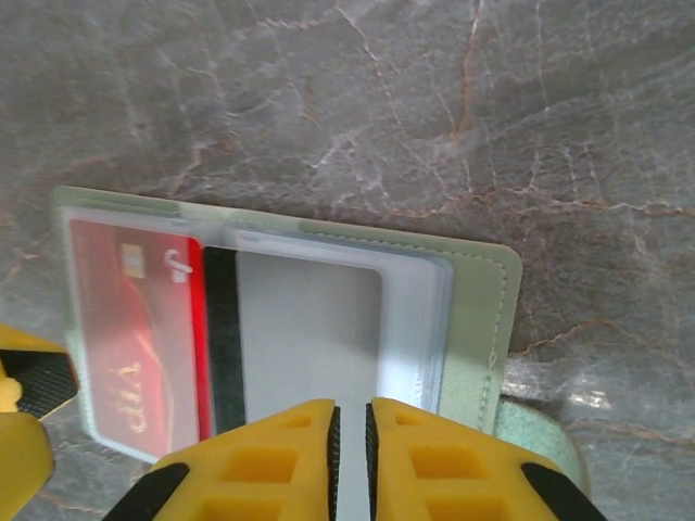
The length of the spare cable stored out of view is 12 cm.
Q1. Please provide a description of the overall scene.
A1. A pale green card holder with clear plastic sleeves lies open on a grey, marble-patterned surface, and a red card is visible inside it. Yellow gripper fingers with black pads extend into view from the bottom of the image, and further yellow and black parts appear at the left edge.

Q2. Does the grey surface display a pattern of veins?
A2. Yes, the grey surface displays a pattern of lighter and brownish veins.

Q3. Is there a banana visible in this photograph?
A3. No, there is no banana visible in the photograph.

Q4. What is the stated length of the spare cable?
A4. The stated length of the spare cable is 12 cm.

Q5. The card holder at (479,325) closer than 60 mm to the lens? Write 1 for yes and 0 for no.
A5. 0

